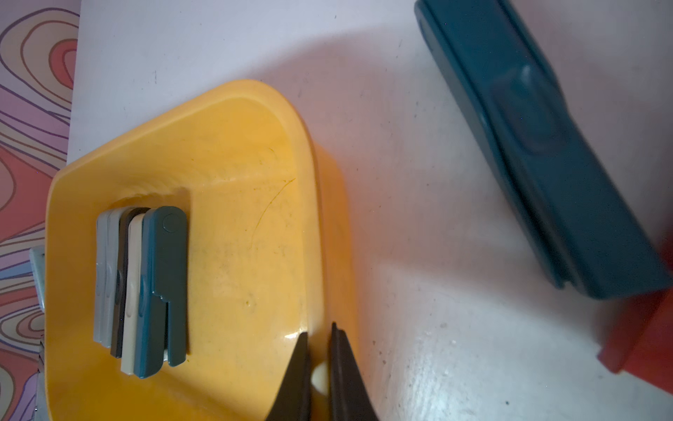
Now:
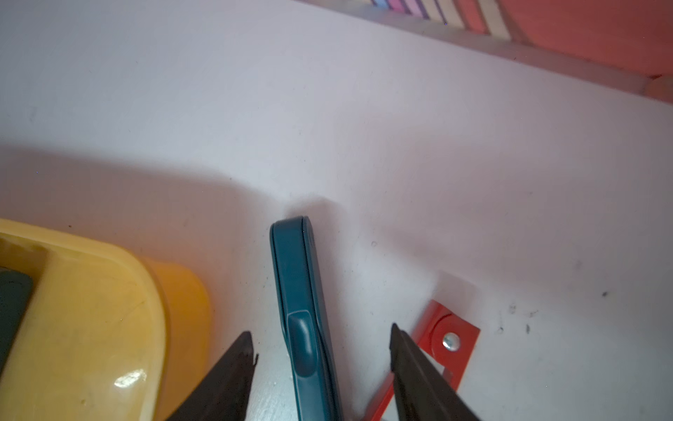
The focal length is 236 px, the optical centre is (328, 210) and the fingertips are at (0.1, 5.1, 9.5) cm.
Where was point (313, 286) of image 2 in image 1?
[520, 27]
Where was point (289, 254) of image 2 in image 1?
[461, 4]
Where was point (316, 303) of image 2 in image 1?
[534, 48]
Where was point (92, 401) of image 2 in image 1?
[254, 301]
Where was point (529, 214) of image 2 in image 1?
out of view
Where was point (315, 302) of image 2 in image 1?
[533, 47]
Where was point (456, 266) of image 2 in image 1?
out of view
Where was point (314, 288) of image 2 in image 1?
[523, 29]
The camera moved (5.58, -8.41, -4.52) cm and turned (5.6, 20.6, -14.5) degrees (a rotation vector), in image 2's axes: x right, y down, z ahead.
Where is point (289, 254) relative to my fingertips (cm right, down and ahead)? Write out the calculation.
In image 1: (461, 4)
Lens distortion: small
Corrected for the turn = (461, 4) rotated by (-5.6, -20.6, 14.5) degrees = (394, 88)
Disparity in y = 88 − 254 = -166 px
Pixels from centre = 88 − 210 = -122 px
Depth = (focal length × move down − pixels from centre × move ahead) / disparity = (236 × (-8.41) − (-122) × (-4.52)) / (-166) = (-1984.76 − 551.44) / (-166) = -2536.2 / (-166) = 15.3 cm
Right of the camera ≈ -2.5 cm
Down from the camera ≈ 2.6 cm
From the fingertips = (right, down, depth) − fingertips = (-2.5, 2.6, 15.3) − (0.1, 5.1, 9.5) = (-2.6, -2.5, 5.8) cm
Between the fingers? no
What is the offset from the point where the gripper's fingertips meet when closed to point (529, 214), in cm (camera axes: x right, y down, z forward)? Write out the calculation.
In image 1: out of view, so can't triangulate
Depth ≈ 17.7 cm
Right of the camera = (x − centre x) × depth / focal length = (529 − 328) × 17.7 / 236 = 15.1 cm
Down from the camera = (y − centre y) × depth / focal length = (214 − 210) × 17.7 / 236 = 0.3 cm
From the fingertips = (right, down, depth) − fingertips = (15.1, 0.3, 17.7) − (0.1, 5.1, 9.5) = (15.0, -4.8, 8.2) cm
Between the fingers? no
